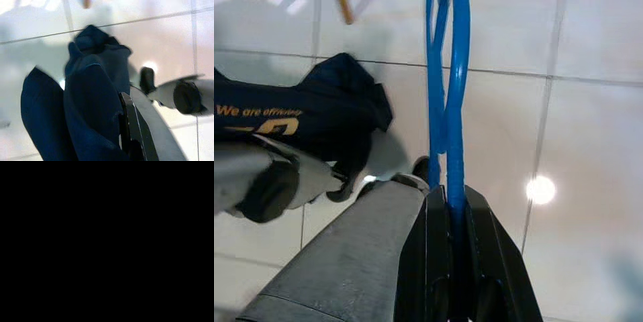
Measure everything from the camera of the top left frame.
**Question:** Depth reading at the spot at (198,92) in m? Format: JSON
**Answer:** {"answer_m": 0.323}

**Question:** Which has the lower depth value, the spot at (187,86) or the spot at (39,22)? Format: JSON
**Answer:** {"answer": "spot at (187,86)"}

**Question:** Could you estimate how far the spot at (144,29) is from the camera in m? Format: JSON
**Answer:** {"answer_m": 0.646}

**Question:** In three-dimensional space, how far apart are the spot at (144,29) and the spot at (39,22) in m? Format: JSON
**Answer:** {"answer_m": 0.484}

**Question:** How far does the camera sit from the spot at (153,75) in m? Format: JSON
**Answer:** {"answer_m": 0.620}

